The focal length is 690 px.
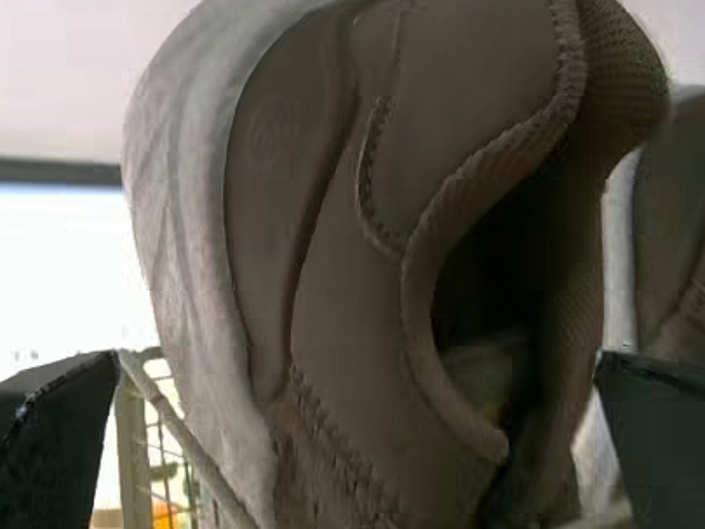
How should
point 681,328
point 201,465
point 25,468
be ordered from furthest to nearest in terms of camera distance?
point 681,328, point 201,465, point 25,468

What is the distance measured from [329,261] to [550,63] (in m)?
0.042

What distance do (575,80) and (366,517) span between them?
71mm

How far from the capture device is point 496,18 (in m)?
0.095

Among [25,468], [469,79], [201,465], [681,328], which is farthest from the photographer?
[681,328]

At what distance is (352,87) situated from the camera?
107 millimetres

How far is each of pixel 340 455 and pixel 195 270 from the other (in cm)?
4.8

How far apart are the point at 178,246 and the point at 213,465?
45mm

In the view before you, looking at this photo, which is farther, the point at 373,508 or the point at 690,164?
the point at 690,164

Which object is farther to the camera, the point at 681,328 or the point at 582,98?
the point at 681,328

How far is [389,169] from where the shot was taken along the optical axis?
10.1 cm

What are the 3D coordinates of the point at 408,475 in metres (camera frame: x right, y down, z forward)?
(0.008, 0.032, 0.104)

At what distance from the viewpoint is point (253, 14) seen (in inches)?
5.63

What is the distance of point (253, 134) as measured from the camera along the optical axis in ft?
0.410

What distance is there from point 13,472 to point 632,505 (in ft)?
0.259

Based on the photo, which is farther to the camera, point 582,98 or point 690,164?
point 690,164

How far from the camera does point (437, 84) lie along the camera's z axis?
9.8 centimetres

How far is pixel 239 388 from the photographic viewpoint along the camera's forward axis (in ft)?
0.414

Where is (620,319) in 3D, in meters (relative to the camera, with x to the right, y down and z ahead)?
(0.090, 0.019, 0.238)

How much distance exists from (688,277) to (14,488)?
0.693 feet

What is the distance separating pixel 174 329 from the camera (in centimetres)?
14.3

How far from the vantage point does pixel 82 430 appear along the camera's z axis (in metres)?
0.082

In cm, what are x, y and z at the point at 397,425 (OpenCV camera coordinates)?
(0.7, 2.4, 10.3)
